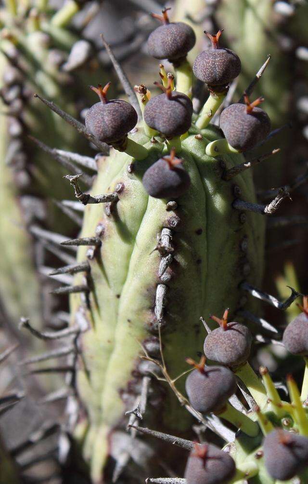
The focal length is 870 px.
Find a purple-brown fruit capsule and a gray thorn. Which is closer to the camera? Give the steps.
Purple-brown fruit capsule: pixel (110, 117), depth ≈ 11.2 cm
Gray thorn: pixel (122, 78), depth ≈ 13.8 cm
Depths: 11.2 < 13.8
Closer: purple-brown fruit capsule
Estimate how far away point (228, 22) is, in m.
0.17
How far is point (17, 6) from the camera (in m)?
0.17
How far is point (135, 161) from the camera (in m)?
0.12
